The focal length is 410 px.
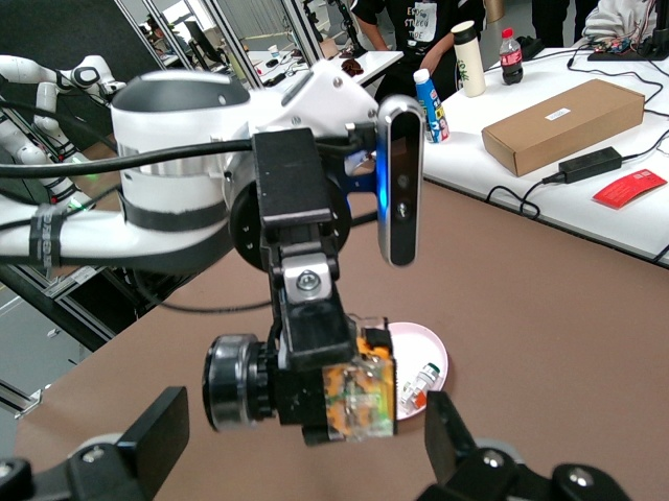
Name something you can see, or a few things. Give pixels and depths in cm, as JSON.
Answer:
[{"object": "switch", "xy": [361, 402], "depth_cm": 18.9}]

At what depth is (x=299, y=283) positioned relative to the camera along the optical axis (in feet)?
0.586

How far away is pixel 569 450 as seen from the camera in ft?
1.666

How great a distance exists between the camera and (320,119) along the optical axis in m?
0.258

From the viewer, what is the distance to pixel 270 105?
0.891 ft

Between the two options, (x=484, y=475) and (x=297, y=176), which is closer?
(x=484, y=475)

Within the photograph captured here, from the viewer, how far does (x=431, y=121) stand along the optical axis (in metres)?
1.161

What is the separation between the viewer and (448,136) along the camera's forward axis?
118.9cm

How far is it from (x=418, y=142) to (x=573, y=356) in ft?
1.706

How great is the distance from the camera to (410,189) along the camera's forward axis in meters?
0.239

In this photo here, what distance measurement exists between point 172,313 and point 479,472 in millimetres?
1122

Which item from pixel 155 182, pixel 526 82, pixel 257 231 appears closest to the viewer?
pixel 257 231

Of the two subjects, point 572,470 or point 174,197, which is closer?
point 572,470

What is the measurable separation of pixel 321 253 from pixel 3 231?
0.282 metres

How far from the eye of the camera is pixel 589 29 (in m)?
1.256

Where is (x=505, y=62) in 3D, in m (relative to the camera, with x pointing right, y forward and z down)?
(0.526, 1.255, -0.595)

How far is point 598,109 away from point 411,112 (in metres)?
0.896

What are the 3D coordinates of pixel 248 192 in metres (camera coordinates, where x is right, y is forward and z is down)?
(-0.053, 0.239, -0.035)
